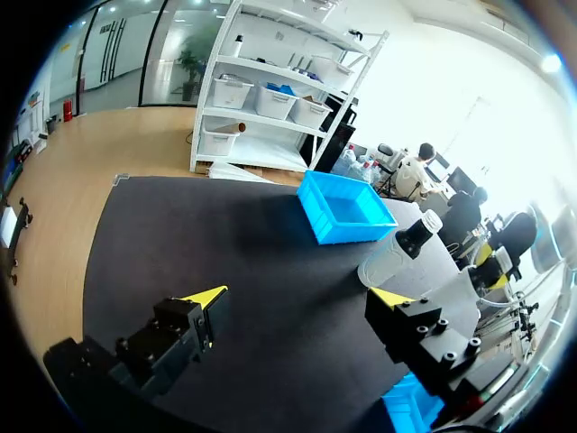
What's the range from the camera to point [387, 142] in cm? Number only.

227.2

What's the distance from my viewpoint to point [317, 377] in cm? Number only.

20.9

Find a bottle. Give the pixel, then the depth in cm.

[401, 255], 29.7 cm

